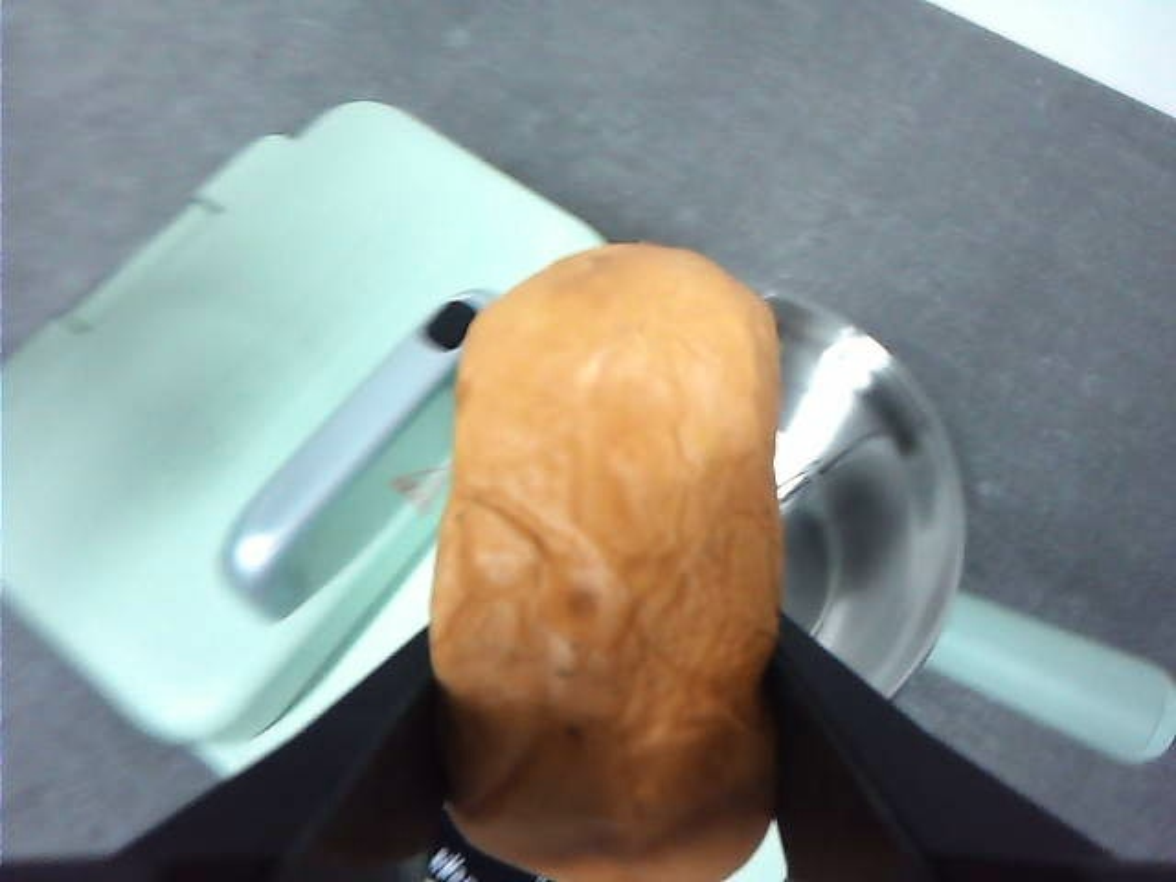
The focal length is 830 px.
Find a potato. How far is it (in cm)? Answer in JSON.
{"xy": [607, 552], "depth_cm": 9.6}
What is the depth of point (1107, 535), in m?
0.401
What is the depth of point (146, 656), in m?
0.294
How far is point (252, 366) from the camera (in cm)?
33.5
